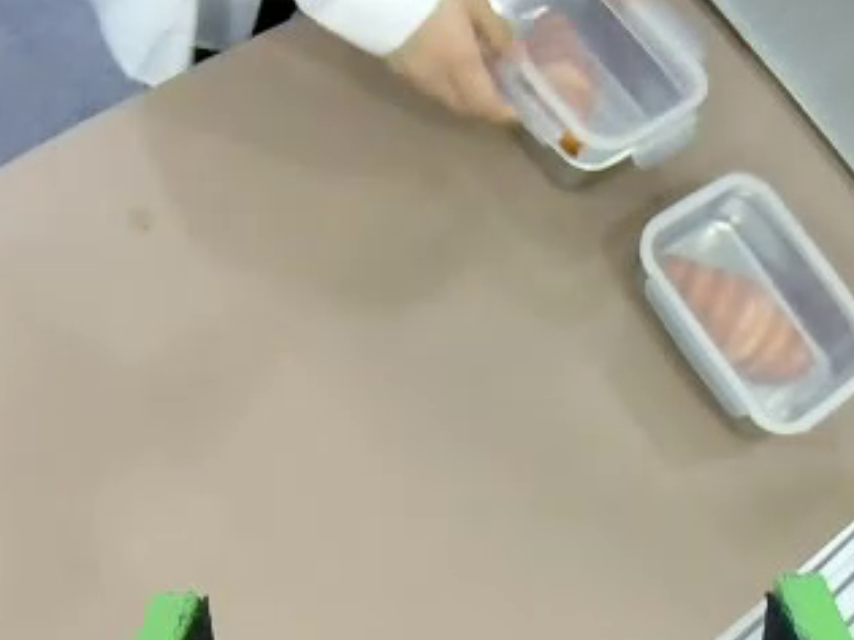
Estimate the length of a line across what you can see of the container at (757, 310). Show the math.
Real size: about 19.3 cm
Edges: (677, 203), (832, 410)
Apparent size = sqrt((832 - 677)^2 + (410 - 203)^2) = 259 px
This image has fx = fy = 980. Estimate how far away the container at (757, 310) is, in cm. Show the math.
Distance = focal length * real size / apparent size = 980 * 19.3 / 259 = 73.0 cm
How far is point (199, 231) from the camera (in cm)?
70.9
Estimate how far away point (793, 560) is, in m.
0.710
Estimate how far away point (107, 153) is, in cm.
71.7
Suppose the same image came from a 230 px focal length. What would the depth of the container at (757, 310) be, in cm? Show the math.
Distance = focal length * real size / apparent size = 230 * 19.3 / 259 = 17.1 cm
